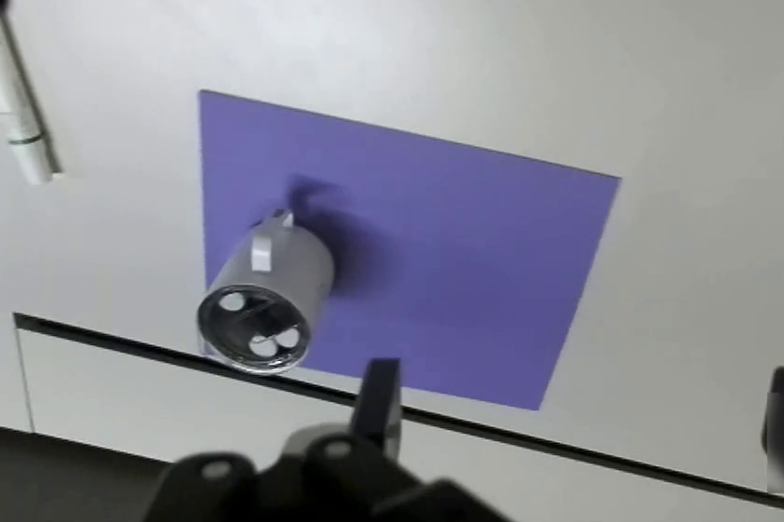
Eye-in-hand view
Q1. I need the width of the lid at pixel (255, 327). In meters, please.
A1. 0.084

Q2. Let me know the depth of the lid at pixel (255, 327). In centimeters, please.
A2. 51.9

